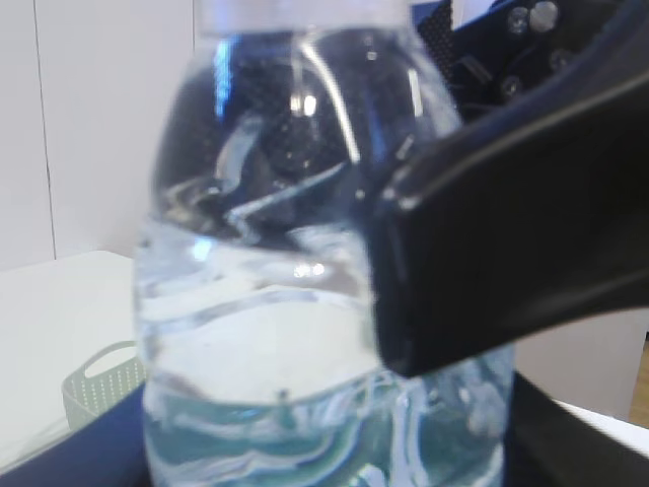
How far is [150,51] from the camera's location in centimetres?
97.8

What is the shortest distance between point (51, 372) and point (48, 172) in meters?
0.43

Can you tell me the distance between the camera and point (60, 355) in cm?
71.4

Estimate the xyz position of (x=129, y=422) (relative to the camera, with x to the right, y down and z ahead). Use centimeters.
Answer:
(-3.0, 3.0, 7.8)

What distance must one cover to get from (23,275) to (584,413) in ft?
3.27

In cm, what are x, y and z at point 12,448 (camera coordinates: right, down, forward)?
(-32.9, 23.4, 52.9)

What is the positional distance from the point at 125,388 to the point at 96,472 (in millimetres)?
531

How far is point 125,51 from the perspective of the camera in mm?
949

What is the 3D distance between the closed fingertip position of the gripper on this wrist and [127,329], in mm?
763

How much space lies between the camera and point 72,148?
3.138 ft

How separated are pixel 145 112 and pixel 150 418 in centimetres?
102.3

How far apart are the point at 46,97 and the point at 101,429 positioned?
38.48 inches

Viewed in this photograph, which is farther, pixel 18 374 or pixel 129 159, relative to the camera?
pixel 129 159

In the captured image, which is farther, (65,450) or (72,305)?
(72,305)

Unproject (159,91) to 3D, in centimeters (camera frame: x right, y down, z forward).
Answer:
(-33.3, -27.3, 101.5)

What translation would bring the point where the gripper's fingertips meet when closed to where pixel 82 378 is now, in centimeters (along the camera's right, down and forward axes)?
(-24.2, 11.9, 37.8)

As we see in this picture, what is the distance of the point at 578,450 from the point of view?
6.9 cm

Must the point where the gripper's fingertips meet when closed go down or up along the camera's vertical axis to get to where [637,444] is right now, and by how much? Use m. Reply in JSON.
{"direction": "down", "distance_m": 0.213}

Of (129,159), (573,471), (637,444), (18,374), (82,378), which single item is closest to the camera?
(573,471)

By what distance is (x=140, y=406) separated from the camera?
83 mm

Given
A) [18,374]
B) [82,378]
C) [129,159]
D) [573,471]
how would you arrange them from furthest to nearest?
[129,159] → [18,374] → [82,378] → [573,471]

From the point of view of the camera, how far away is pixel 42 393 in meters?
0.63

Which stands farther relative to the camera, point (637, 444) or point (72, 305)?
point (72, 305)

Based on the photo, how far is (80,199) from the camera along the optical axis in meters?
1.00

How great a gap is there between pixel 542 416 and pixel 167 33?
1.06 m

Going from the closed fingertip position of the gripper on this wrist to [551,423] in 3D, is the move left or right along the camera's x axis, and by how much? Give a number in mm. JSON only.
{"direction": "right", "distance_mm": 32}

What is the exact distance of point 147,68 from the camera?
984 mm
